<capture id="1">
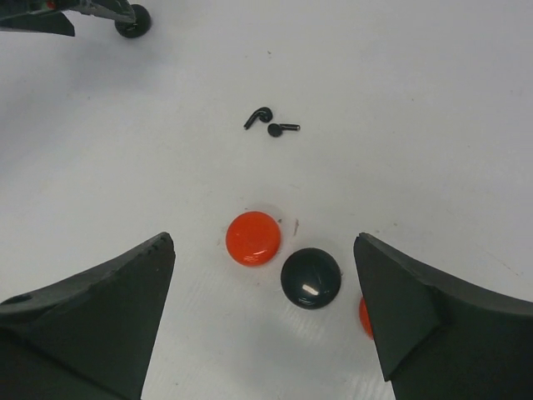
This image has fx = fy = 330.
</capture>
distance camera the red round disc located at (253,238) 27.7 cm
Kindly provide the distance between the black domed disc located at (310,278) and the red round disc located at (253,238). 5.9 cm
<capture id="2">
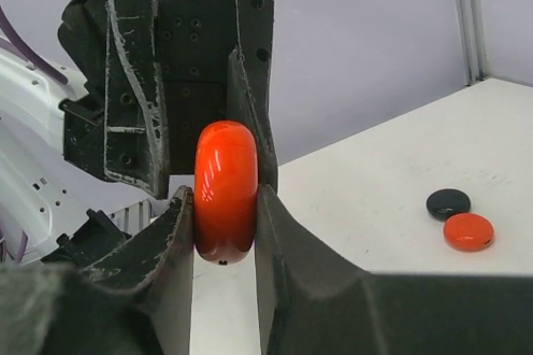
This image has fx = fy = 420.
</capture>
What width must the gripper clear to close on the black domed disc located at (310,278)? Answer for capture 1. 4.8 cm
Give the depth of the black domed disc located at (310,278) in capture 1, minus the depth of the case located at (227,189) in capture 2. 13.4 cm
